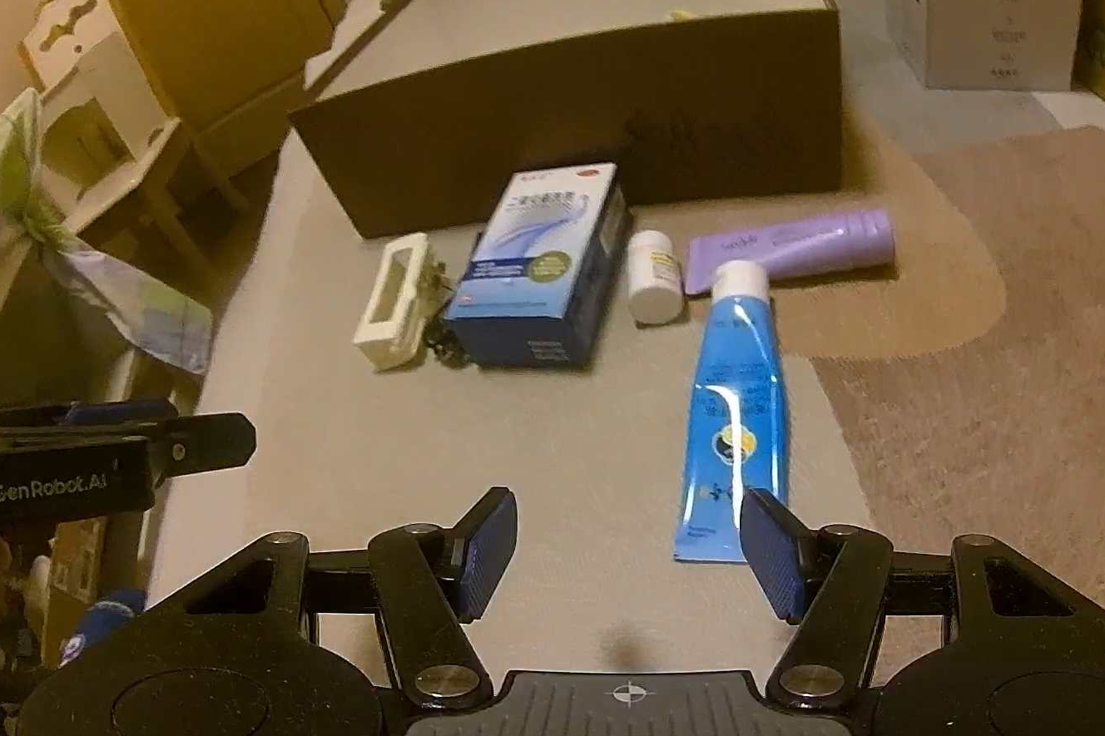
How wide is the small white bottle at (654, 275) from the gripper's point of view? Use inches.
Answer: Roughly 1.1in.
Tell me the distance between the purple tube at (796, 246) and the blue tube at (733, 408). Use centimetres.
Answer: Around 9.6cm.
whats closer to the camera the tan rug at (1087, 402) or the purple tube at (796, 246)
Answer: Pretty sure it's the tan rug.
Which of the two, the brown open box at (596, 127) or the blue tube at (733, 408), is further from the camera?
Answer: It would be the brown open box.
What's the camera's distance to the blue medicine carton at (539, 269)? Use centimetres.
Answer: The blue medicine carton at (539, 269) sits about 30.2cm away.
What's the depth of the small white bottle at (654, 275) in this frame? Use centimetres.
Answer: About 30.2cm from the camera.
